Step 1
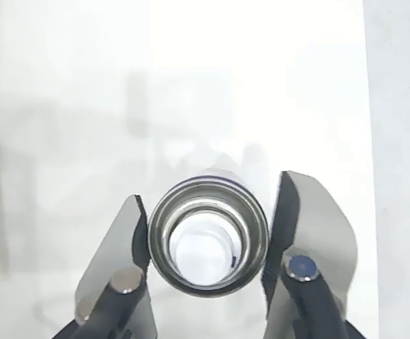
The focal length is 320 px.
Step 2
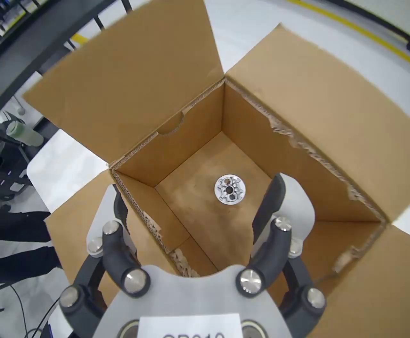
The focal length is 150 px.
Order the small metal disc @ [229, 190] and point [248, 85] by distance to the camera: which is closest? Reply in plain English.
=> It looks like point [248, 85] is nearer.
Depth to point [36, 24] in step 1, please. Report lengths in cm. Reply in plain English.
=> Close to 21.3 centimeters.
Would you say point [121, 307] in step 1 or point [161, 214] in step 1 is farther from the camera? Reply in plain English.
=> Point [161, 214] in step 1 is more distant.
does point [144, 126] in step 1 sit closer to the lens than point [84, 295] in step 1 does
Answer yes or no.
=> no
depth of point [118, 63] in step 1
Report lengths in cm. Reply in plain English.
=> Approximately 20.8 centimeters.
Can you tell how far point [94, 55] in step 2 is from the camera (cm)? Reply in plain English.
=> 15.2 centimeters, roughly.
